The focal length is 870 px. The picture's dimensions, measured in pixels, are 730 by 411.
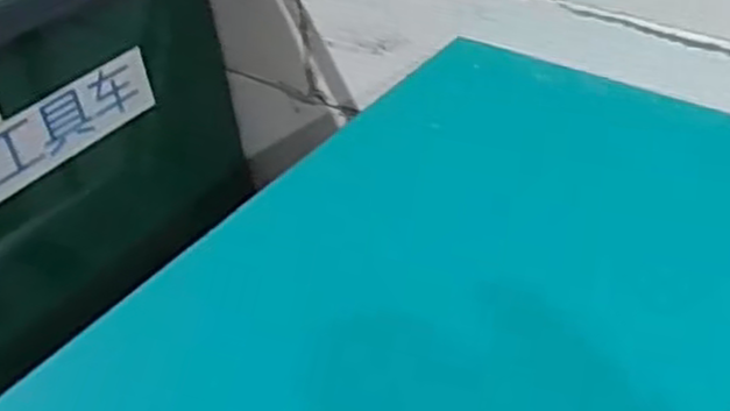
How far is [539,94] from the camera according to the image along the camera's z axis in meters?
0.731

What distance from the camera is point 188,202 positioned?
121.0cm

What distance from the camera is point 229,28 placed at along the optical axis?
39.12 inches

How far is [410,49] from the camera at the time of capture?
86.6 centimetres

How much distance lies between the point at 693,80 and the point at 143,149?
79.2 centimetres

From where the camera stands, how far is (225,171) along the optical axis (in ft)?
3.914

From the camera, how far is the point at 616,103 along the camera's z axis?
70.6 centimetres

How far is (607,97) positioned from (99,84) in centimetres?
49.8

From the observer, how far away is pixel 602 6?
0.683 m

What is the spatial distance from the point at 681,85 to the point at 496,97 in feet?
0.505

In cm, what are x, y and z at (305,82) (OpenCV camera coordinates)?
(-6.5, -14.1, 98.5)

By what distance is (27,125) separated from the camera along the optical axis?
2.743 feet

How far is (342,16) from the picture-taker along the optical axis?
891 mm

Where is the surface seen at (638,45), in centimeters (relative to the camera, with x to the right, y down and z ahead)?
(22.4, -13.0, 68.3)

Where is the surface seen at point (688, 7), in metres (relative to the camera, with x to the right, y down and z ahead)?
(0.245, -0.150, 0.626)
